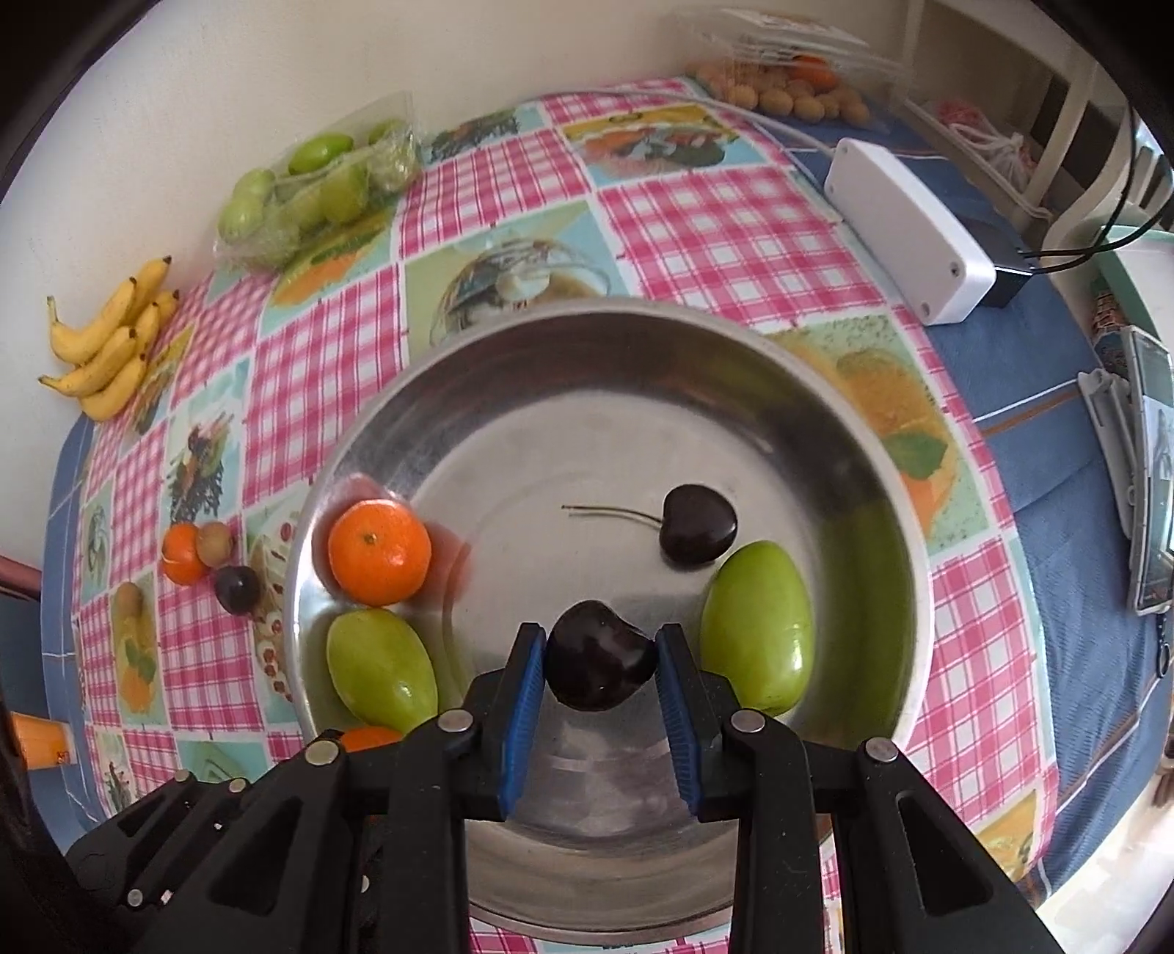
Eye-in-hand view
Give the cherry's coordinates in the camera frame, in centimeters, with axes x right, y down, z forward.

(0.1, 3.5, 10.8)

